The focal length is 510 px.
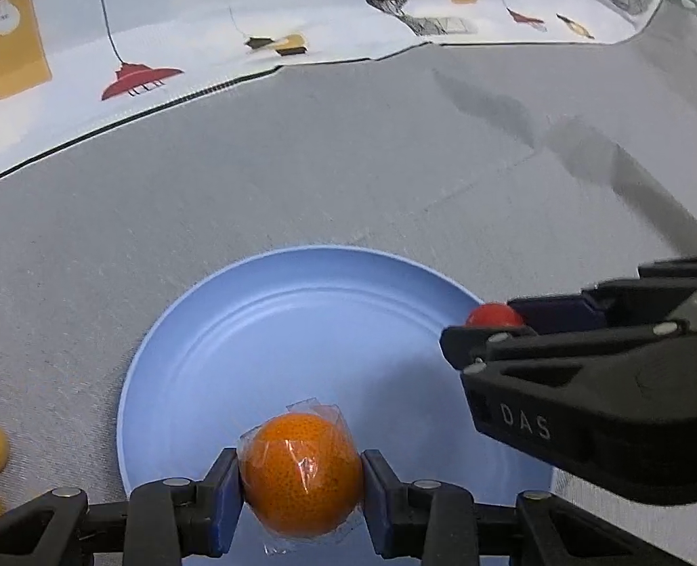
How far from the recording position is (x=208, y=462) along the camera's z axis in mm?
207

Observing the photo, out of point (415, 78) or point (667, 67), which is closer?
point (415, 78)

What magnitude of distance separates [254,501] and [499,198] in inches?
12.27

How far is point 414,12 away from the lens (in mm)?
624

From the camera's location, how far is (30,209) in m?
0.294

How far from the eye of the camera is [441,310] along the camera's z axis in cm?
27.3

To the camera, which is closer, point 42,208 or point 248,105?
point 42,208

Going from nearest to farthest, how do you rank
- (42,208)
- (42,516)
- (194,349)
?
1. (42,516)
2. (194,349)
3. (42,208)

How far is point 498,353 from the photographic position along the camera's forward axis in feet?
0.488

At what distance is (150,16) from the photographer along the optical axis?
442 millimetres

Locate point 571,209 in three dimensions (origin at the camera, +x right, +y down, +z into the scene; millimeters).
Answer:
(183, -63, 384)

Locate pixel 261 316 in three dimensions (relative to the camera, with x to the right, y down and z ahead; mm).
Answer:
(-45, 17, 258)

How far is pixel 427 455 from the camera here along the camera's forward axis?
228mm

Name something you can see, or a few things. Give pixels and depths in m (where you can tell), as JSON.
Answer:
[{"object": "blue plate", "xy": [318, 347], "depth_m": 0.255}, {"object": "printed white cloth band", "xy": [115, 22]}]

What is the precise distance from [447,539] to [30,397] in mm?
226

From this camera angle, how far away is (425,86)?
0.461 m

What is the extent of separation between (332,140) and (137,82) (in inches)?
7.60

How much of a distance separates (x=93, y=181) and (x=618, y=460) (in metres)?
0.345
